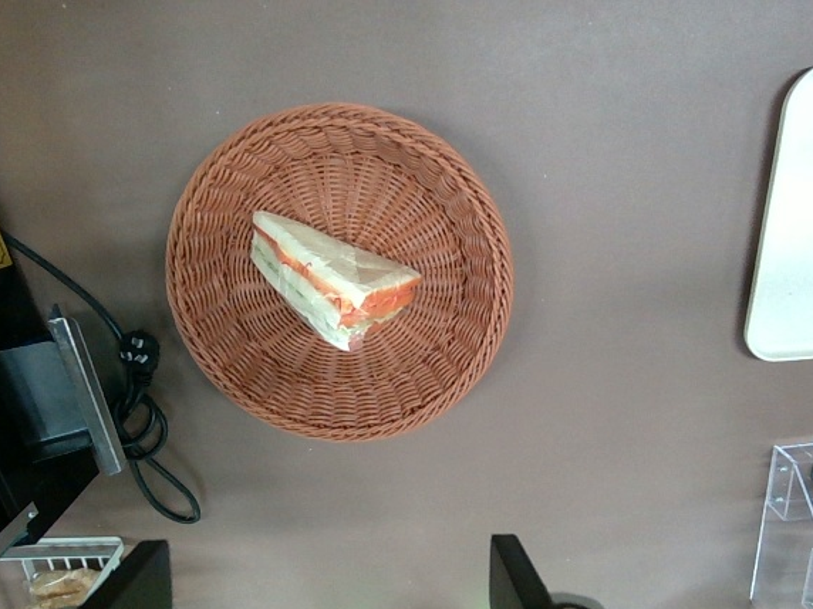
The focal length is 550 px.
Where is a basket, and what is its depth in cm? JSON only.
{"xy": [235, 357], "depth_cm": 48.4}
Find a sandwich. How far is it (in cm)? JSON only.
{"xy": [333, 278], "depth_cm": 42.2}
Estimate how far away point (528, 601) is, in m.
0.12
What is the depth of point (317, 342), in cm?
50.9
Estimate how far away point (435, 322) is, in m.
0.51
